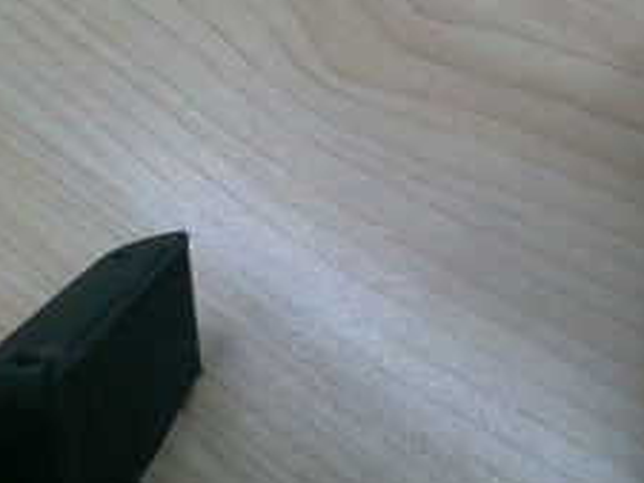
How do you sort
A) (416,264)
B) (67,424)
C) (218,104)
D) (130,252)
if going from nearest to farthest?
(67,424)
(130,252)
(416,264)
(218,104)

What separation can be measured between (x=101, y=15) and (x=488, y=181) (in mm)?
95

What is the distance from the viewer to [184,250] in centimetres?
8.9

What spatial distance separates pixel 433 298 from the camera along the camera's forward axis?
10.6 centimetres

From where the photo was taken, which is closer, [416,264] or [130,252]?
[130,252]

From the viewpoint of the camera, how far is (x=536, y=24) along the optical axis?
13.2cm

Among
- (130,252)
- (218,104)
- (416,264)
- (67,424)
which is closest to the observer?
(67,424)

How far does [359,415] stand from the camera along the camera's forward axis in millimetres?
98

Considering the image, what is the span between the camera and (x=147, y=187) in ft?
0.401

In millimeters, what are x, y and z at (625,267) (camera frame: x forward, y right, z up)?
(104, 54, -5)

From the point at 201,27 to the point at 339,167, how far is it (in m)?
0.049

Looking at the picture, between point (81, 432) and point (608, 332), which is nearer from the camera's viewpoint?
point (81, 432)

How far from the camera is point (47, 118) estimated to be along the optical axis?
0.133 meters

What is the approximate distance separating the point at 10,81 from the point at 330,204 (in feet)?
0.248

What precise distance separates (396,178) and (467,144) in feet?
0.053

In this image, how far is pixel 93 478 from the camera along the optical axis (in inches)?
2.68

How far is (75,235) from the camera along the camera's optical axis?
11.9cm

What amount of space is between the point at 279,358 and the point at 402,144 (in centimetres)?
4.8

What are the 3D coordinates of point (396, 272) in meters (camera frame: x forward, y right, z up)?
(0.109, 0.013, -0.005)

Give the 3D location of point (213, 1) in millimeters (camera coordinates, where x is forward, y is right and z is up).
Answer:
(144, -24, 55)

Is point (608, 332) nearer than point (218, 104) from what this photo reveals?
Yes

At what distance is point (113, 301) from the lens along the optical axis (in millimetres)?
74

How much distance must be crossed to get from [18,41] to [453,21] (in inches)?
3.79
